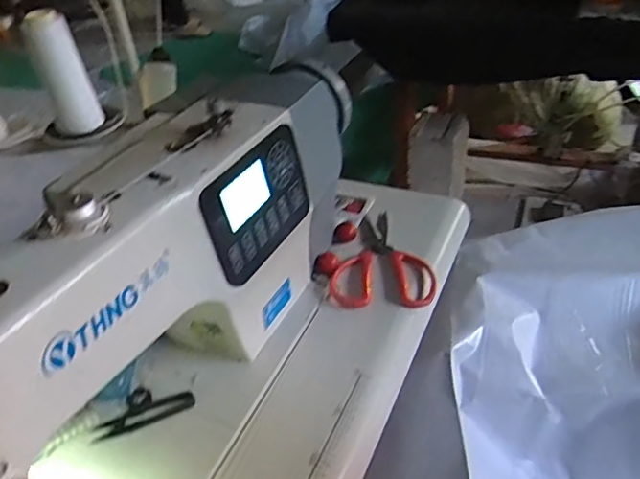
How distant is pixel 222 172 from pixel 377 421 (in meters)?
0.27

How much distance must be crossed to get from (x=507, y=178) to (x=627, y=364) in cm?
142.4

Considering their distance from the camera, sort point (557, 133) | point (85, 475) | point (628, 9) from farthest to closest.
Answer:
point (557, 133)
point (628, 9)
point (85, 475)

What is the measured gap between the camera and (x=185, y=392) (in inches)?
21.90

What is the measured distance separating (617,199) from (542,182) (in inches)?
10.20

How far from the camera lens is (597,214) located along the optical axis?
39.91 inches

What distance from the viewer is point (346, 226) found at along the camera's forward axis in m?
0.74

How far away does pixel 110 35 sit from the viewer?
84.0cm

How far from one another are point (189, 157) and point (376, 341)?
27.5cm

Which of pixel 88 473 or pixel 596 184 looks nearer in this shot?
pixel 88 473

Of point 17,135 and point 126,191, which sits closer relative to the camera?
point 126,191

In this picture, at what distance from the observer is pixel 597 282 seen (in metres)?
0.91

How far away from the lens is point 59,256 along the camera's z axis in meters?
0.39

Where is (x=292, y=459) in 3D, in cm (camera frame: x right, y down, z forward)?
(-2.4, 19.4, 49.5)

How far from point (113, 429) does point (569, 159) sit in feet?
5.90

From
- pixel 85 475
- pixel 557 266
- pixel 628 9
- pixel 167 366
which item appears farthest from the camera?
pixel 628 9

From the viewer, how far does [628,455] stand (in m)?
0.81

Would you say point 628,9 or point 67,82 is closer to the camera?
point 67,82

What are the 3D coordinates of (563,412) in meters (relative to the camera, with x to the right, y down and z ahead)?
(0.351, 0.249, 0.808)

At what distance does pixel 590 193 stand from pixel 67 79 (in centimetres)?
182.1

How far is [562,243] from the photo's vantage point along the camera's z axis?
0.96 m

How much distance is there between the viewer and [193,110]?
54.0 cm

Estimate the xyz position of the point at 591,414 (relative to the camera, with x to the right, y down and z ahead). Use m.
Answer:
(0.385, 0.248, 0.796)
